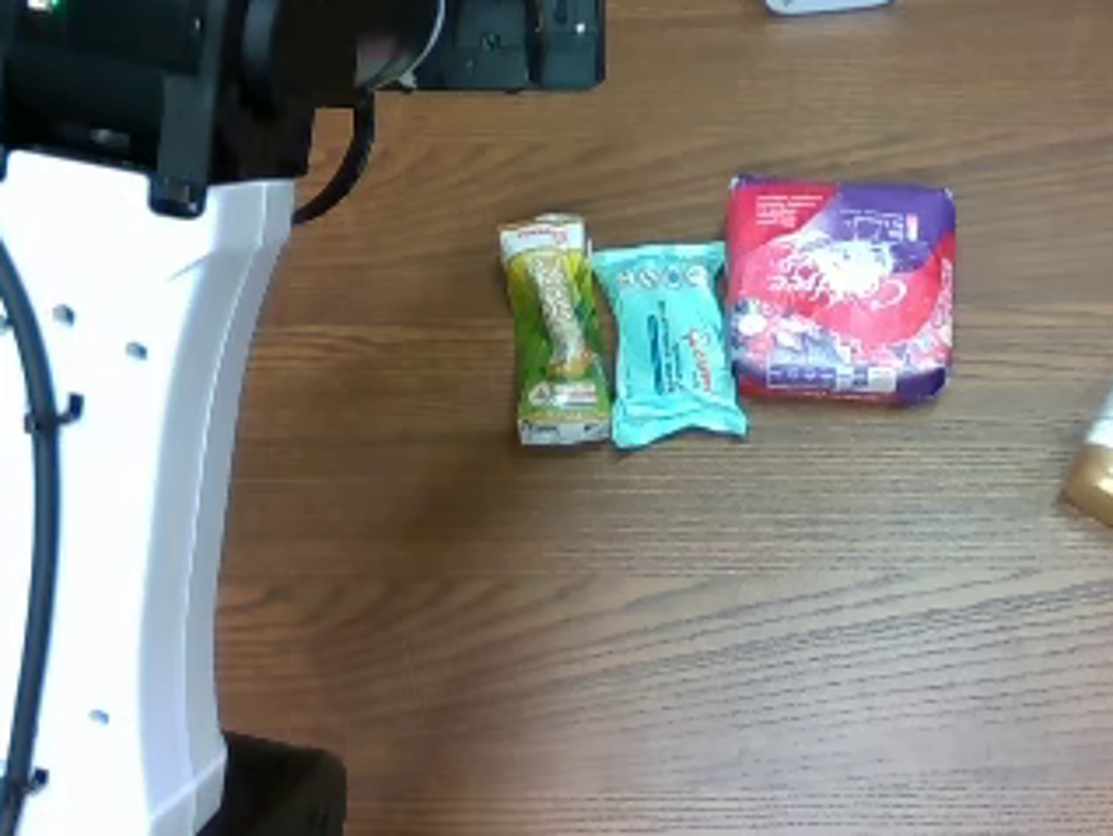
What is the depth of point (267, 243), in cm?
40.0
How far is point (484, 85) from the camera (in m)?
0.54
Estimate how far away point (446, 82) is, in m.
0.54
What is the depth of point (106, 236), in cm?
36.8
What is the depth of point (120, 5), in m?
0.36
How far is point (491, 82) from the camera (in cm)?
53.8
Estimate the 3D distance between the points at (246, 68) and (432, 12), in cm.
14.0
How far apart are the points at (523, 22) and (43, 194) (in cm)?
19.9
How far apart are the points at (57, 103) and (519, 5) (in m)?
0.19
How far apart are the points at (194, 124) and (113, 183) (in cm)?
2.5
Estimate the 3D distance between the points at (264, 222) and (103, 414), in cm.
6.0
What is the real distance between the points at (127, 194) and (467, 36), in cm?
19.0
